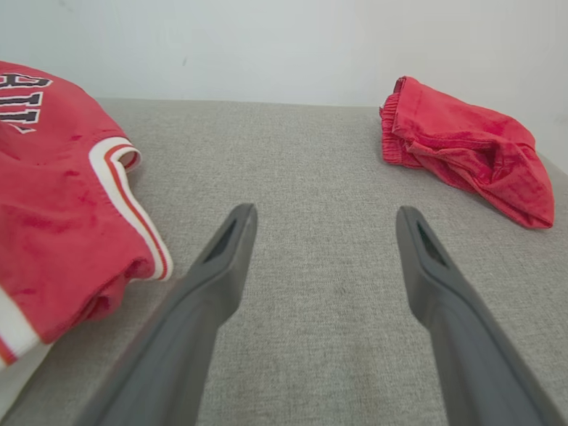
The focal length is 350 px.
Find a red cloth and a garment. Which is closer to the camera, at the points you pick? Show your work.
Red cloth: at (448, 136), depth ~ 28.0 cm
Garment: at (9, 225), depth ~ 13.4 cm
Compare the depths: 13.4 < 28.0
Answer: garment
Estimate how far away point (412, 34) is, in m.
0.59
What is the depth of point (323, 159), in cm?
31.2
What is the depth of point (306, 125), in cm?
37.4
